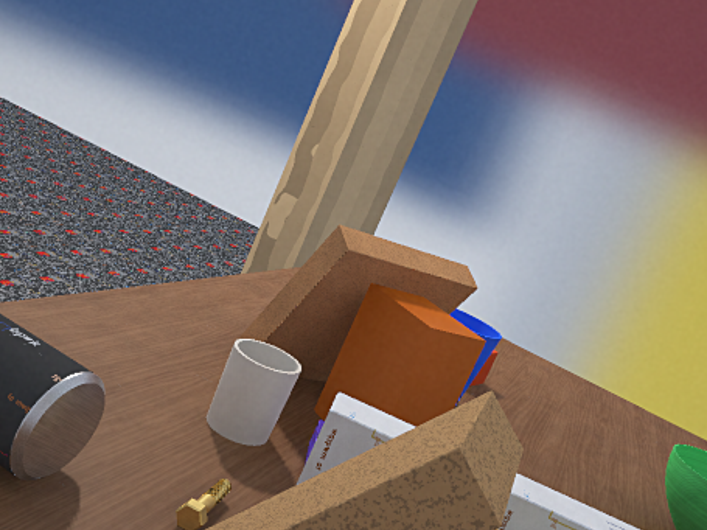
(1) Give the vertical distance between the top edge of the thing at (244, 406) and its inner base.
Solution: 59 mm
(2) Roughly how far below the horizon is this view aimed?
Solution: 10 degrees
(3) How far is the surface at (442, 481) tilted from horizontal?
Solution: 90 degrees
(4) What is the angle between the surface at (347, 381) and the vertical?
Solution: 0 degrees
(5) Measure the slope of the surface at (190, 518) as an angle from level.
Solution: 89 degrees
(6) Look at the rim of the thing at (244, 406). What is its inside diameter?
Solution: 48 mm
